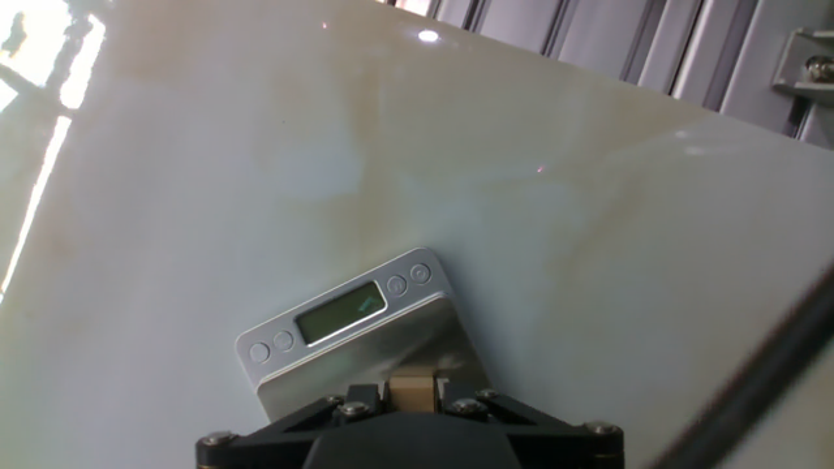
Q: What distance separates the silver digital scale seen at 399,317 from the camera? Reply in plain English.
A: I'd say 27.0 centimetres.
